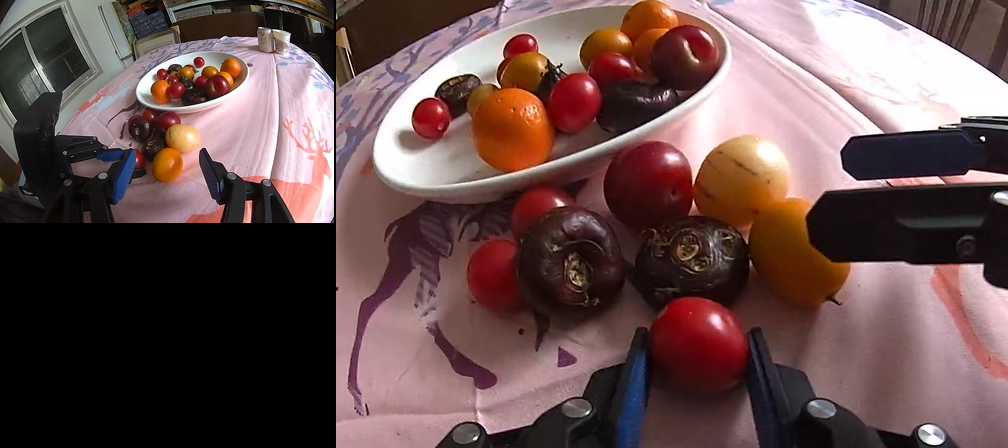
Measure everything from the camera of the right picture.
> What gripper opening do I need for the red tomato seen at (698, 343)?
I'd estimate 0.029m.
